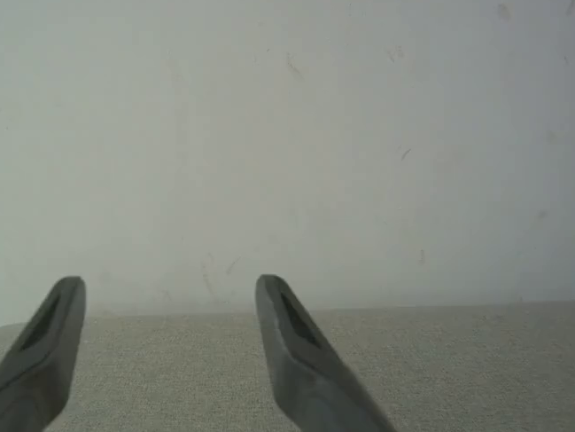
<question>What depth does the camera see pixel column 236, row 424 at in millimeters? No need to be exact.</question>
<answer>294</answer>
<question>Is pixel column 110, row 418 less than 460 mm out from the lens? Return a boolean.</question>
<answer>True</answer>
<question>Depth reading at pixel column 91, row 147 in millimeters? No need to be exact.</question>
<answer>480</answer>
<question>Report the depth value at pixel column 123, row 250. I need it in millimeters. No need to be exact.</question>
<answer>549</answer>
<question>If I'm looking through this camera, how far away is pixel column 532, row 208 in millimeters? No need to be exact.</question>
<answer>579</answer>
<question>Is pixel column 474, row 198 or is pixel column 113, row 12 the farther one from the camera?</question>
<answer>pixel column 474, row 198</answer>
